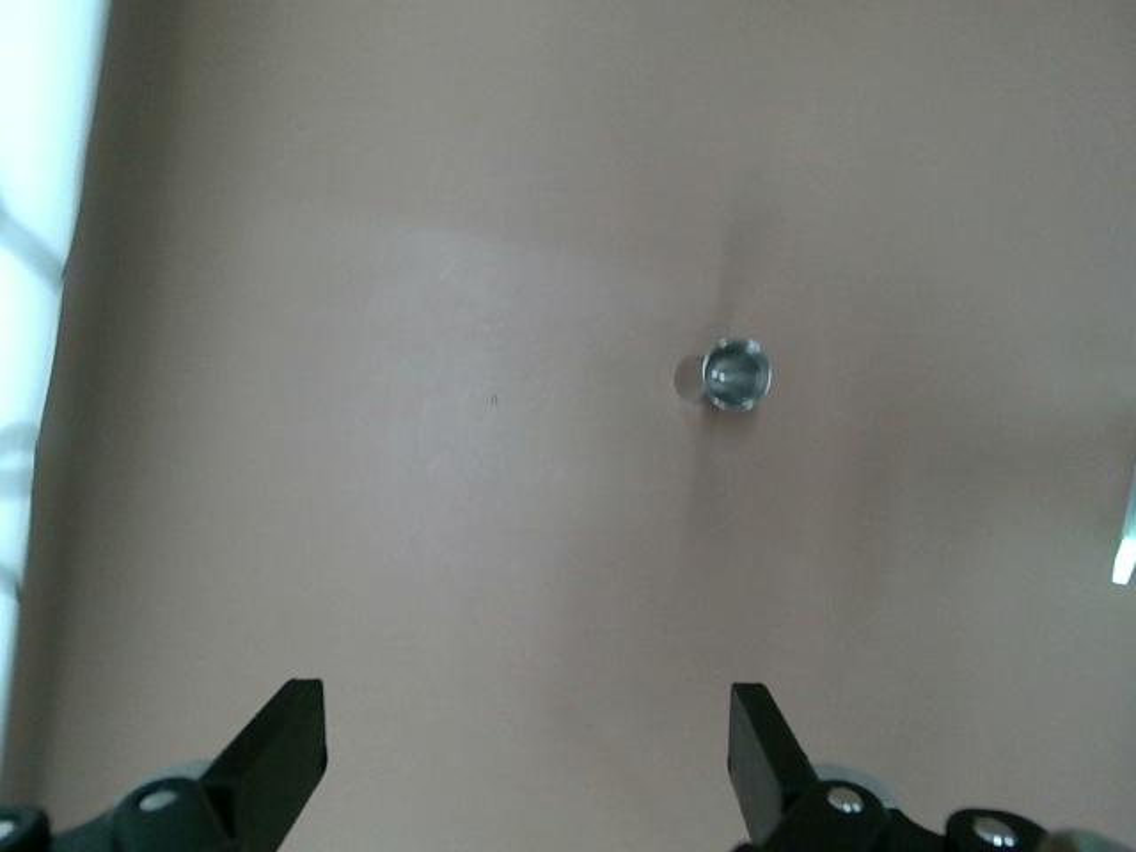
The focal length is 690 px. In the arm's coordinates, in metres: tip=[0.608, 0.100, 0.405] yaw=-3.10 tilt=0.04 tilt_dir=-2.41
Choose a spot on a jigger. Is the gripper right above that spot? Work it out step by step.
Jigger: at (737, 375)
Going straight down, the gripper lands at: (548, 476)
Offset right in the picture ≈ 0.159 m
Offset up in the picture ≈ 0.081 m
Picture right, in the arm's axes = (cos(yaw), sin(yaw)) = (cos(-3.10), sin(-3.10)) = (-0.999, -0.042)
Picture up, in the arm's axes = (-sin(yaw), cos(yaw)) = (0.042, -0.999)
Move = offset right × picture right + offset up × picture up = 0.159 × (-0.999, -0.042) + 0.081 × (0.042, -0.999) = (-0.155, -0.088) m
New position = tip + move = (0.608, 0.100) + (-0.155, -0.088) = (0.453, 0.012) m
Distance to move = √((-0.155)² + (-0.088)²) = 0.178 m
Lined up (within 0.02 m)? 0.178 ≥ 0.02, so no
